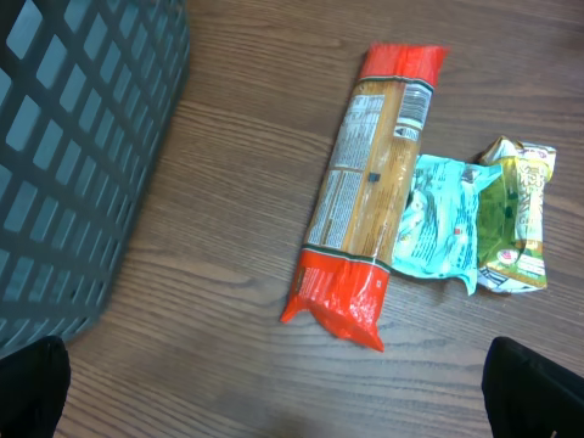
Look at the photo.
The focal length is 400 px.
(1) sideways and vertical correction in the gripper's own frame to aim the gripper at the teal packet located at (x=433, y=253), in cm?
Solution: The alignment correction needed for the teal packet located at (x=433, y=253) in the tool frame is 14 cm to the right and 10 cm down.
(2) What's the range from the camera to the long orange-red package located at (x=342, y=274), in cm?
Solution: Maybe 33 cm.
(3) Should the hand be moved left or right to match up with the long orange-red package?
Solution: Looks like right.
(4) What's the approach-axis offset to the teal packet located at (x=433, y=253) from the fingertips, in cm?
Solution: About 22 cm.
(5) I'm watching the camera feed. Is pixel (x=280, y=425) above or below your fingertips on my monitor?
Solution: Pixel (x=280, y=425) appears below the fingertips in the shot.
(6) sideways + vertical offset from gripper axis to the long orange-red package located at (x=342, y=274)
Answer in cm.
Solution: The sideways and vertical offset from the gripper's axis to the long orange-red package located at (x=342, y=274) is 6 cm to the right and 11 cm down.
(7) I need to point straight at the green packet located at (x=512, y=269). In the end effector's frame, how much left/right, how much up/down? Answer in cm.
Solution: Aligning the claw with the green packet located at (x=512, y=269) in the tool frame takes 19 cm to the right and 10 cm down.
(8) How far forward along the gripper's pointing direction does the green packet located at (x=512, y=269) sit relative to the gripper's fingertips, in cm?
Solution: Looks like 19 cm.
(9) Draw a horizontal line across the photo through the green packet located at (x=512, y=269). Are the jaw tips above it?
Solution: No.
